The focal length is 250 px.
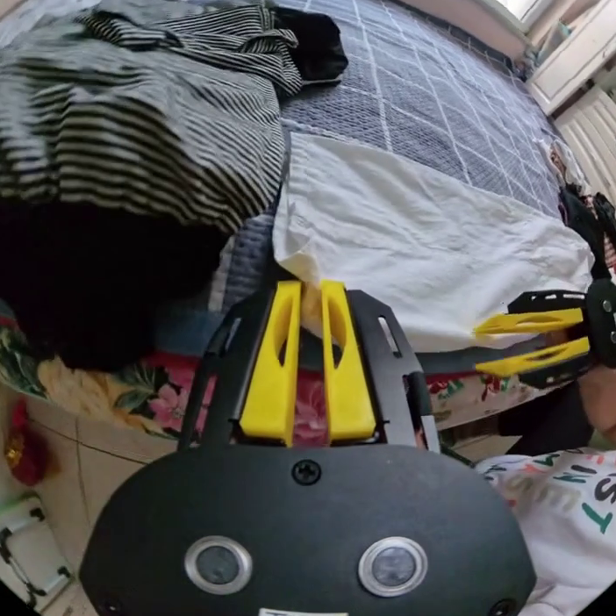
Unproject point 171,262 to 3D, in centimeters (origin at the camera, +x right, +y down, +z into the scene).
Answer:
(-8.3, -2.6, 13.6)

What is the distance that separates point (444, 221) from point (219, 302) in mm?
285

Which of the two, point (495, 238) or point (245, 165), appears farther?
point (495, 238)

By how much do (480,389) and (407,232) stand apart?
21.8cm

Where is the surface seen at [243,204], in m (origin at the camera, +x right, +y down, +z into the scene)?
(-0.042, -0.066, 0.146)

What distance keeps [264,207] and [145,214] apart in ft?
0.268

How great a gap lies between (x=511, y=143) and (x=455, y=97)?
241 mm

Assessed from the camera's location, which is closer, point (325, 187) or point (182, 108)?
point (182, 108)

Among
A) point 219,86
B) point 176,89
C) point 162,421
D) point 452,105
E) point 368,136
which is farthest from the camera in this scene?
point 452,105

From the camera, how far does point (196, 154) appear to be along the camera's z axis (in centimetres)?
10.0

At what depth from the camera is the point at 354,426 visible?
0.065 meters

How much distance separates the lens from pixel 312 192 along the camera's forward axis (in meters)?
0.228

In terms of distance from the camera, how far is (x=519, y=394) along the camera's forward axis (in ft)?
1.028

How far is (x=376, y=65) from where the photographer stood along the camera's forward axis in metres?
0.351

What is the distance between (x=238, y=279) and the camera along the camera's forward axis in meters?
0.194

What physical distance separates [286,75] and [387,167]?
0.177 metres

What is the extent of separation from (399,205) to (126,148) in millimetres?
273

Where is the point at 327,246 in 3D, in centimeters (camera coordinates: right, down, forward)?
(1.9, -5.7, 22.6)

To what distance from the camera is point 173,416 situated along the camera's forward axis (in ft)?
0.587

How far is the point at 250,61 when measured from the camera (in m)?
0.174

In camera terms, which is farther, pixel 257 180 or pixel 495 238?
pixel 495 238

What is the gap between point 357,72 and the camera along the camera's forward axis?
323 mm

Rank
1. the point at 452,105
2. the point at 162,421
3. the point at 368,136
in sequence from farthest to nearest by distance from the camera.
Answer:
the point at 452,105, the point at 368,136, the point at 162,421
